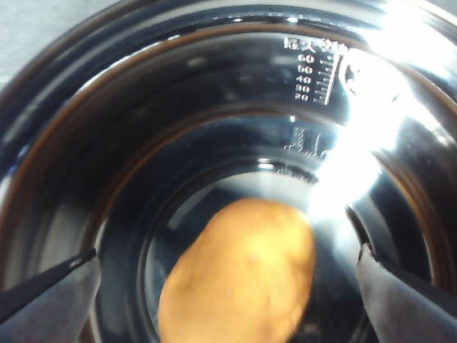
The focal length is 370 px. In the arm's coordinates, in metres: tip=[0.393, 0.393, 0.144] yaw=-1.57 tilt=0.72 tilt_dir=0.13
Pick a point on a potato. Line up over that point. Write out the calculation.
Potato: pixel (239, 279)
Where the gripper would land: (233, 264)
Gap right in the picture ~ 0.003 m
Gap up in the picture ~ -0.006 m
Picture right, in the arm's axes = (cos(yaw), sin(yaw)) = (cos(-1.57), sin(-1.57)) = (0.001, -1.000)
Picture up, in the arm's axes = (-sin(yaw), cos(yaw)) = (1.000, 0.001)
Move = gap right * picture right + gap up * picture up = 0.003 * (0.001, -1.000) + (-0.006) * (1.000, 0.001) = (-0.006, -0.003) m
Target = tip + move = (0.393, 0.393) + (-0.006, -0.003) = (0.387, 0.390) m
Length of the move = sqrt((-0.006)**2 + (-0.003)**2) = 0.007 m
Lined up already (within 0.02 m)? 0.007 < 0.02, so yes
